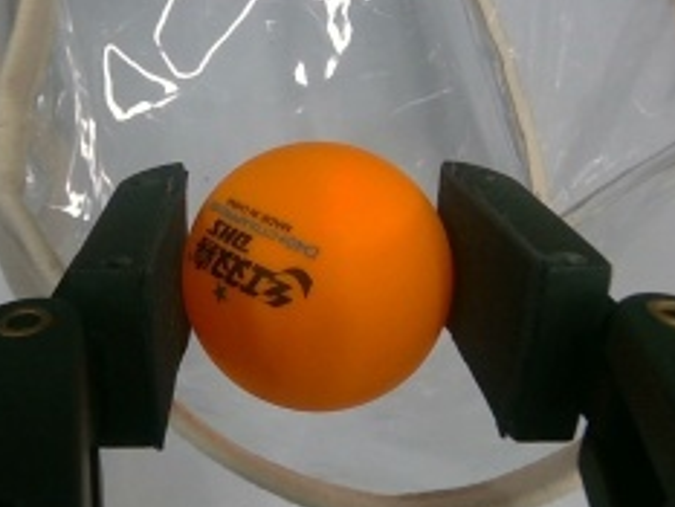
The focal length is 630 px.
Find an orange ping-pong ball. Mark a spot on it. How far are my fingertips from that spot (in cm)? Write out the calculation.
Where the fingertips would meet: pixel (318, 265), depth ≈ 11.2 cm
Orange ping-pong ball: pixel (317, 276), depth ≈ 8.7 cm
Ahead = object depth - fingertip depth = 8.7 - 11.2 = -2.5 cm
Right of the fingertips ≈ -0.2 cm
Down from the fingertips ≈ 0.0 cm
Distance = sqrt(ahead^2 + right^2 + down^2) = sqrt((-2.5)^2 + (-0.2)^2 + 0.0^2) = 2.5 cm
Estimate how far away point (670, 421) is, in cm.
5.8
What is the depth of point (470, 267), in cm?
9.4
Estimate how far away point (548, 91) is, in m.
0.32
